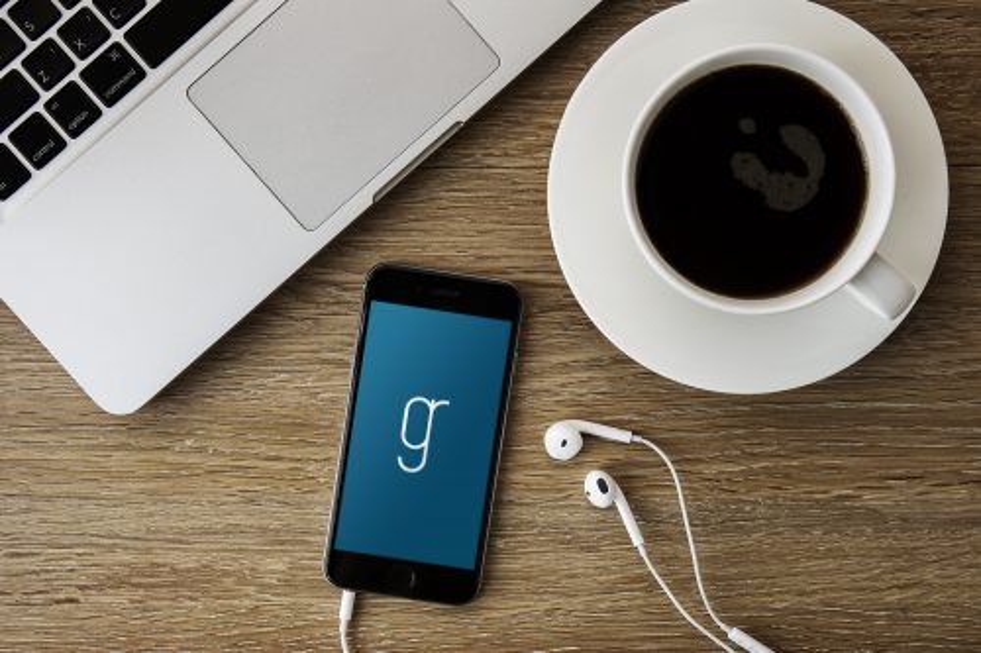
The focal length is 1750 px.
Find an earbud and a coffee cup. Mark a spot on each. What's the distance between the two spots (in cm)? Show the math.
Earbud: at (573, 438), depth ≈ 73.4 cm
Coffee cup: at (768, 189), depth ≈ 68.7 cm
Difference in the image plane ≈ 12.5 cm
Depth difference = 73.4 − 68.7 = 4.7 cm
Distance = √(difference in the image plane² + depth difference²) = √(12.5² + 4.7²) = 13.4 cm
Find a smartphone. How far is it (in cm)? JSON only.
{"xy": [422, 434], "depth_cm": 75.0}
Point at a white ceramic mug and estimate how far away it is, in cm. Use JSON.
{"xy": [874, 216], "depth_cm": 66.5}
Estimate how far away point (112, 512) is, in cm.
75.7
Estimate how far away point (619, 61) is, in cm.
69.5
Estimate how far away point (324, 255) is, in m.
0.747
